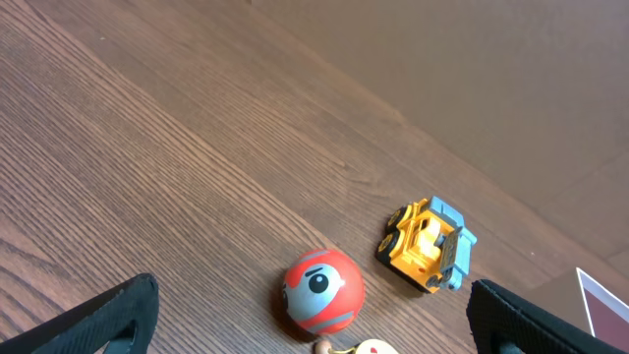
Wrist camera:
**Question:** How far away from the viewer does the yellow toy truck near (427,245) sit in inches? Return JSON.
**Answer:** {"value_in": 11.0}

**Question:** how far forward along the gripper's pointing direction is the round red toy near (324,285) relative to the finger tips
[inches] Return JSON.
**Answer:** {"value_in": 3.3}

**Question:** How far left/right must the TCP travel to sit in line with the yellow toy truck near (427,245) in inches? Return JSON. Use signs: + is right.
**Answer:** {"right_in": 3.8}

